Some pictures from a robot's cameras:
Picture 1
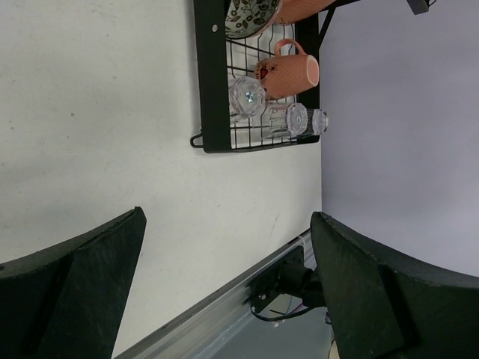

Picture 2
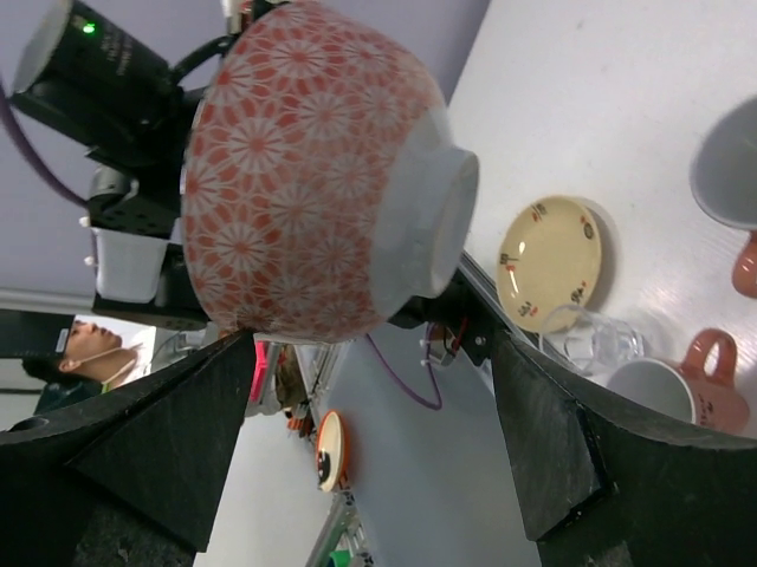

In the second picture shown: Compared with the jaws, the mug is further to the right in the image.
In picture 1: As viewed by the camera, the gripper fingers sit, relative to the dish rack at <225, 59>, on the right.
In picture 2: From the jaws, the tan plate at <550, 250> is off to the right as seen in the photo.
